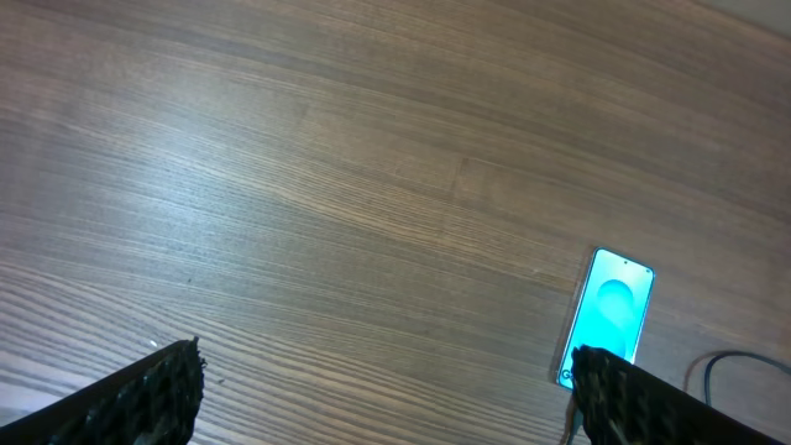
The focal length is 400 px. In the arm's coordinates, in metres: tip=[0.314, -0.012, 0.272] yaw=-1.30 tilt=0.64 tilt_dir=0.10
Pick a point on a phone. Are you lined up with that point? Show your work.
Phone: at (619, 282)
Spot straight below the gripper: (355, 310)
Gap right in the image: about 0.271 m
Gap up in the image: about 0.030 m
Image right, in the arm's axes = (cos(yaw), sin(yaw)) = (cos(-1.30), sin(-1.30)) = (0.267, -0.964)
Image up, in the arm's axes = (-sin(yaw), cos(yaw)) = (0.964, 0.267)
Move = gap right * image right + gap up * image up = 0.271 * (0.267, -0.964) + 0.030 * (0.964, 0.267) = (0.101, -0.253) m
Goal = tip + move = (0.314, -0.012) + (0.101, -0.253) = (0.415, -0.265) m
Distance to move = sqrt(0.101^2 + (-0.253)^2) = 0.272 m
Lined up (within 0.02 m)? 0.272 >= 0.02, so no
